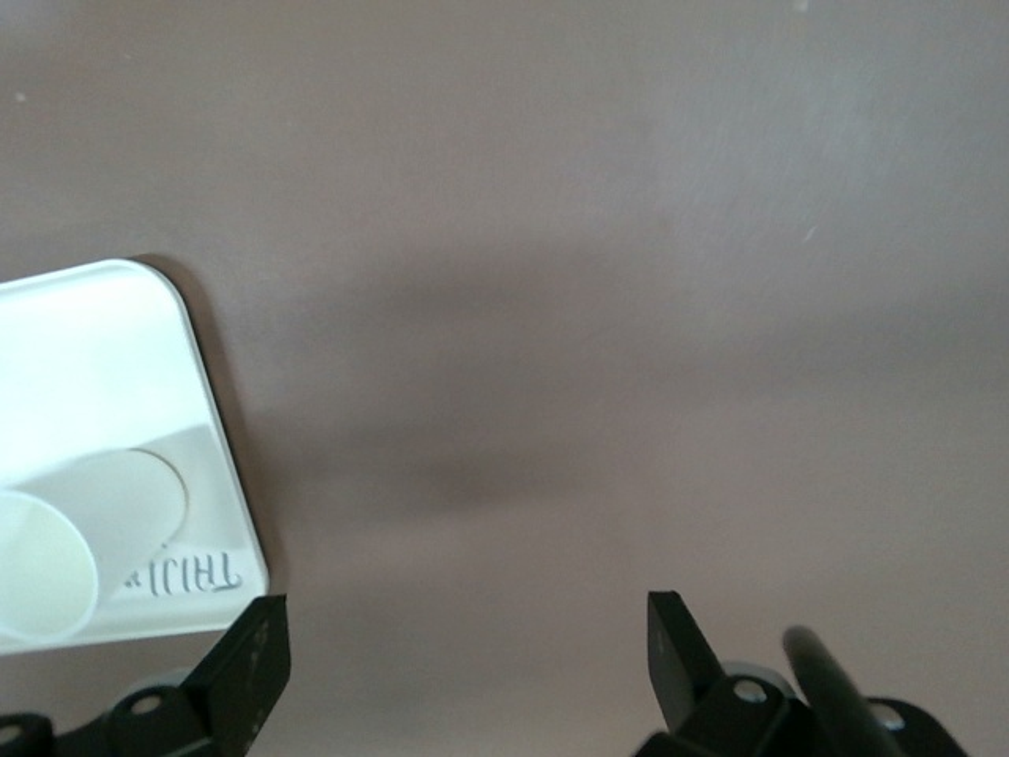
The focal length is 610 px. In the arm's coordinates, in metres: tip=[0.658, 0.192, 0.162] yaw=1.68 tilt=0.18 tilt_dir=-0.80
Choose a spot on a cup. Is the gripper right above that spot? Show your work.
Cup: at (82, 524)
Going straight down, the gripper lands at: (529, 423)
Error right in the image: about -0.196 m
Error up in the image: about -0.028 m
Image right, in the arm's axes = (cos(yaw), sin(yaw)) = (cos(1.68), sin(1.68)) = (-0.109, 0.994)
Image up, in the arm's axes = (-sin(yaw), cos(yaw)) = (-0.994, -0.109)
Move = error right * image right + error up * image up = -0.196 * (-0.109, 0.994) + (-0.028) * (-0.994, -0.109) = (0.049, -0.192) m
New position = tip + move = (0.658, 0.192) + (0.049, -0.192) = (0.707, 0.000) m
Length of the move = sqrt(0.049^2 + (-0.192)^2) = 0.198 m
Lined up (within 0.02 m)? 0.198 >= 0.02, so no
